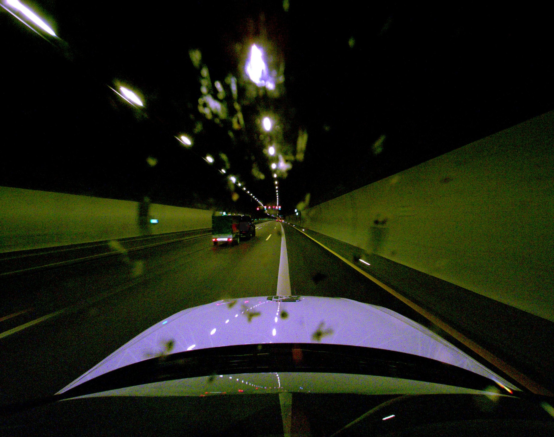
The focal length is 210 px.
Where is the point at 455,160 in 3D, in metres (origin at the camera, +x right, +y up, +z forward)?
(3.88, 1.24, 4.61)

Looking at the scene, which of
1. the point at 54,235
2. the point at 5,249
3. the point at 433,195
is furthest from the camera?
the point at 54,235

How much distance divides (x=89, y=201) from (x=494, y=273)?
19.2 metres

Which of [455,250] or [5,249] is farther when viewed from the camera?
[5,249]

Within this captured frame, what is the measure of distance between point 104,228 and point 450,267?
19209 millimetres

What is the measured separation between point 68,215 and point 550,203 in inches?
750

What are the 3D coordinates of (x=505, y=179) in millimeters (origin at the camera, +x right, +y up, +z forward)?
(4025, 669, 3719)

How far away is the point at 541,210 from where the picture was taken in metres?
3.23

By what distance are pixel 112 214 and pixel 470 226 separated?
20.0 metres

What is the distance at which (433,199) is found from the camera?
5.52 m

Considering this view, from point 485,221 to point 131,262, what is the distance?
10.1 metres

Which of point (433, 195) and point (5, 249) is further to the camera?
point (5, 249)

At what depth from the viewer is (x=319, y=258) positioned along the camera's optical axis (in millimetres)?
8064

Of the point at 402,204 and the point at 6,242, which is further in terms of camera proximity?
the point at 6,242

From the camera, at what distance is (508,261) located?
12.0 feet

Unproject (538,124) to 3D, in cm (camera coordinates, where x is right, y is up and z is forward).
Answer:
(383, 136, 308)

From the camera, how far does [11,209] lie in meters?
9.72

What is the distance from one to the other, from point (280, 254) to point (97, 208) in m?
13.8

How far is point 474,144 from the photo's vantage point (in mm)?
4078

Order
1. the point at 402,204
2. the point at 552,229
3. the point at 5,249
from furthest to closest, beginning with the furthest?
the point at 5,249 > the point at 402,204 > the point at 552,229

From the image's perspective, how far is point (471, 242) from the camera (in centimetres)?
439

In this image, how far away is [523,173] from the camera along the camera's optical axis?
341cm

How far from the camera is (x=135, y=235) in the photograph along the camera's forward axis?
1755cm
